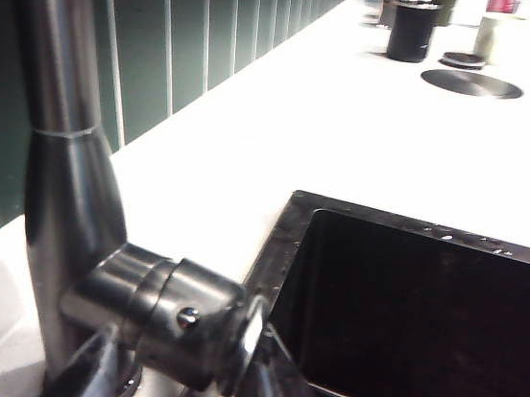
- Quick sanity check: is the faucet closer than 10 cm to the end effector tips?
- yep
